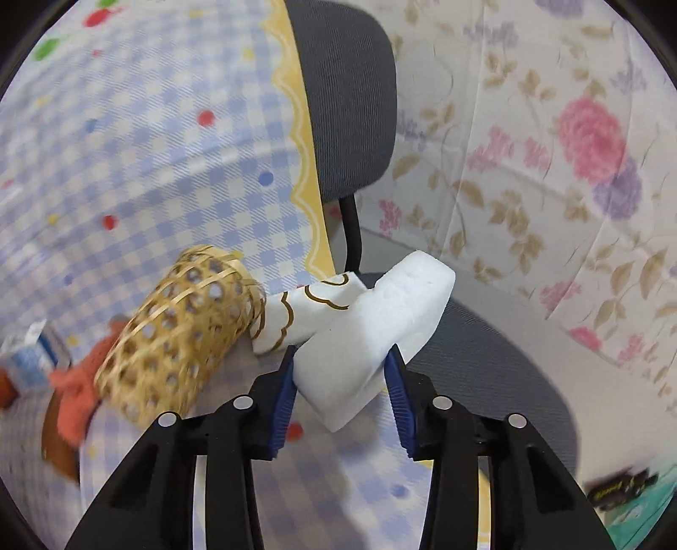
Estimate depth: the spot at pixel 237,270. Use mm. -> 180 millimetres
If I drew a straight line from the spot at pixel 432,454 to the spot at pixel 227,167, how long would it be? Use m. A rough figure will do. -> 0.25 metres
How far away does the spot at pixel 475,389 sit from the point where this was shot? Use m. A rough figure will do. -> 0.18 metres
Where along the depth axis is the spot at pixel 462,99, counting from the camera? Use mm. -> 251 millimetres
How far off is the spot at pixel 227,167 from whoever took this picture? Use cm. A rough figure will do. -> 20 centimetres
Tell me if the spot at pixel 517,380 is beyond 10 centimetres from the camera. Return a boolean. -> True
